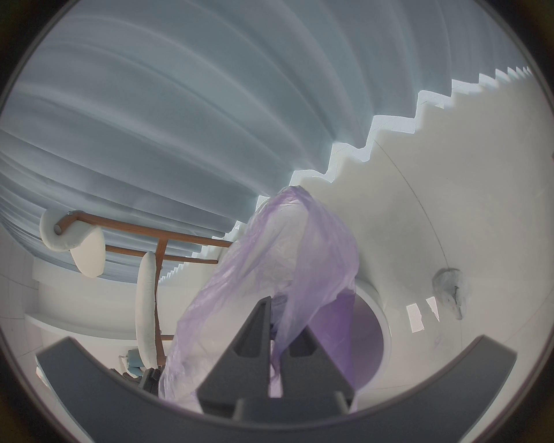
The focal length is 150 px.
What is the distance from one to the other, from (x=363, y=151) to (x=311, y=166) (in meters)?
0.184

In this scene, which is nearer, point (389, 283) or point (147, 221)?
point (389, 283)

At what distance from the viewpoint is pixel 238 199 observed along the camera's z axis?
1.991 feet

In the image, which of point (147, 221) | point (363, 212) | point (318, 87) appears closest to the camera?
point (318, 87)

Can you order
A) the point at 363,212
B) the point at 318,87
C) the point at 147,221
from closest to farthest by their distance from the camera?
the point at 318,87 → the point at 363,212 → the point at 147,221

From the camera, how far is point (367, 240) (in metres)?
0.381

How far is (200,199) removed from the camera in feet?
1.621

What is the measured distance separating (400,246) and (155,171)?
2.370 feet

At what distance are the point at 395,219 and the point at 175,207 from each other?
0.773 m

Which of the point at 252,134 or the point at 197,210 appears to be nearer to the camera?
the point at 252,134

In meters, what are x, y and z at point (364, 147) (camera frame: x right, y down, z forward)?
(0.295, -0.252, 0.427)

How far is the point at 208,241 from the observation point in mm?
480

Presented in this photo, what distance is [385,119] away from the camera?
1.214ft

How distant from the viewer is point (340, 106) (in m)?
0.323

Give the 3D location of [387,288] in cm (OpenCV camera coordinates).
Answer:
(28.7, 17.0, 31.6)

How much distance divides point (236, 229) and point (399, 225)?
28.70 inches

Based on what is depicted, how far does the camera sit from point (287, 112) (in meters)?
0.306

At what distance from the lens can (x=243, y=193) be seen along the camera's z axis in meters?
0.621

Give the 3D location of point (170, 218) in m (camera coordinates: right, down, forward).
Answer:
(-0.477, -0.017, 0.589)

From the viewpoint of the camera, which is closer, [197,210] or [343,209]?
[343,209]

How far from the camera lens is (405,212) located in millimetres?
326

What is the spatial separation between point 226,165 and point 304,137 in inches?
9.24

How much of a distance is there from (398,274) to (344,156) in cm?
40.2
